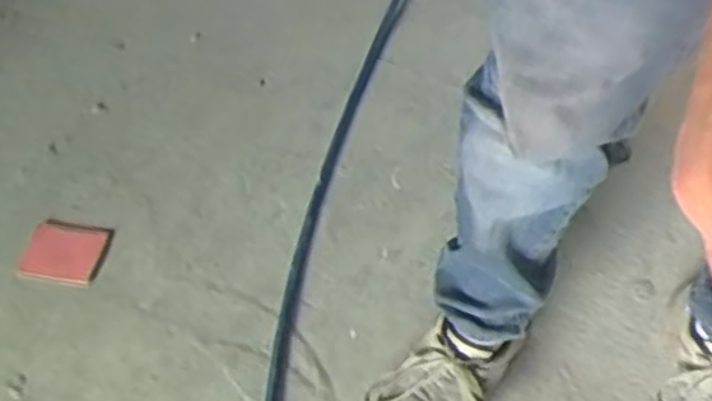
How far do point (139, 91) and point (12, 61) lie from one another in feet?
0.614

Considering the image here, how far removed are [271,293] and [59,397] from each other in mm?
264

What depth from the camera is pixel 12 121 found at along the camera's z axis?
3.714ft

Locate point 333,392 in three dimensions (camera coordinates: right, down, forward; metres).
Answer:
(-0.026, 0.215, 0.939)

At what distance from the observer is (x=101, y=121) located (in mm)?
1147

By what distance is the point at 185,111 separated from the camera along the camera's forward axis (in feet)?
3.793

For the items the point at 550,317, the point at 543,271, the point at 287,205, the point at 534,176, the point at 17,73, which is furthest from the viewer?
the point at 17,73

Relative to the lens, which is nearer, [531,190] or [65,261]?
[531,190]

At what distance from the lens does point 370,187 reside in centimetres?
109.1

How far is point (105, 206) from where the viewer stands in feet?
3.510

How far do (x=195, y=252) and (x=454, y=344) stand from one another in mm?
356

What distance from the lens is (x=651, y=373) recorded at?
0.932 m

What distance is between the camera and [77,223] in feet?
3.501

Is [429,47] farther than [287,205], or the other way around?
[429,47]

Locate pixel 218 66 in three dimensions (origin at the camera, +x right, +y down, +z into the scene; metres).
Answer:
(-0.199, -0.193, 1.212)

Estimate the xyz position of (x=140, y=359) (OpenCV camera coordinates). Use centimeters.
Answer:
(-24.6, 18.2, 96.0)

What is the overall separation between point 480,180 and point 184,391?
0.445 meters

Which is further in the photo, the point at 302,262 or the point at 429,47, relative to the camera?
the point at 429,47

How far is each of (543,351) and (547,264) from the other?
0.623 ft

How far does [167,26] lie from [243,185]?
0.317m

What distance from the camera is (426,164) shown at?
109.9 cm

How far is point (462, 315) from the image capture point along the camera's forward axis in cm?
82.6

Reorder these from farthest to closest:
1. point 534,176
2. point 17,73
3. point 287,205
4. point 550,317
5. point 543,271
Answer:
point 17,73 > point 287,205 > point 550,317 > point 543,271 > point 534,176
